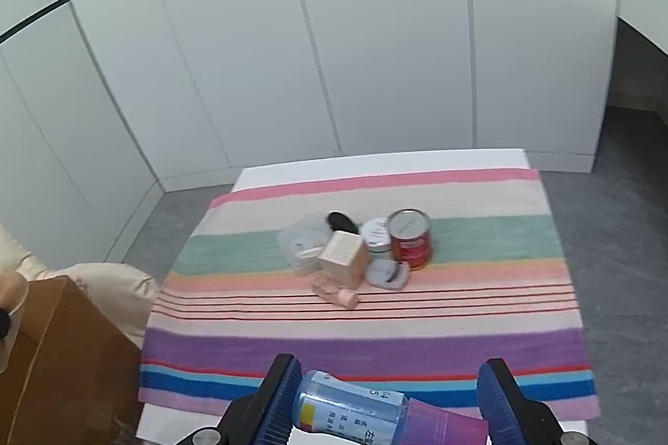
**If you pull the striped towel @ (494,292) toward the centre of the photo, on which side of it are you, right or left?**
Left.

**If you stood behind the camera looking the way it points, which hand would be on the side of the striped towel @ (494,292): left or right?**
Right.

